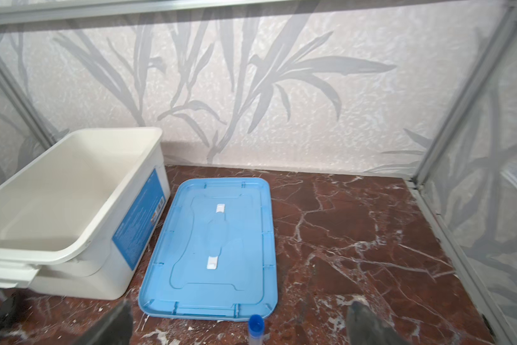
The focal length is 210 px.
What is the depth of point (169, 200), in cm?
57.6
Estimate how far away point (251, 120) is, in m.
0.602
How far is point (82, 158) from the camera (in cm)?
53.0
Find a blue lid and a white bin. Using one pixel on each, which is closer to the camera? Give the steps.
Blue lid: at (209, 278), depth ≈ 40.6 cm
White bin: at (53, 233), depth ≈ 45.0 cm
Depths: 40.6 < 45.0
Closer: blue lid
